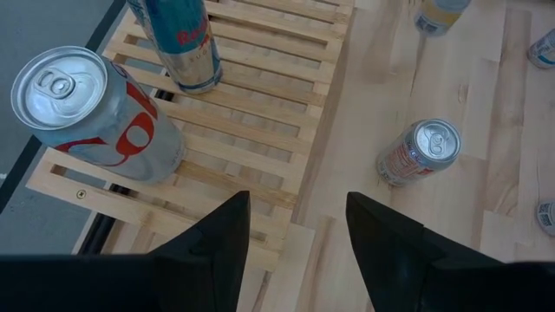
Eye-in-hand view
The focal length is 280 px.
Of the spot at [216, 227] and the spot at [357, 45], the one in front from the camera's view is the spot at [216, 227].
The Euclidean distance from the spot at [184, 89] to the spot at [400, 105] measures 356 millimeters.
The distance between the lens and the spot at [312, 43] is 314 millimeters.
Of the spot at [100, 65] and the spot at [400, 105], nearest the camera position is the spot at [100, 65].
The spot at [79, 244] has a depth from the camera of 401 millimeters.
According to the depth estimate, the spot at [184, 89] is 279 millimeters from the camera.
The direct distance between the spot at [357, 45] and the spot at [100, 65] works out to 451 millimeters.
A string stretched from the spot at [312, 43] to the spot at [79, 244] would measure 422 millimeters.
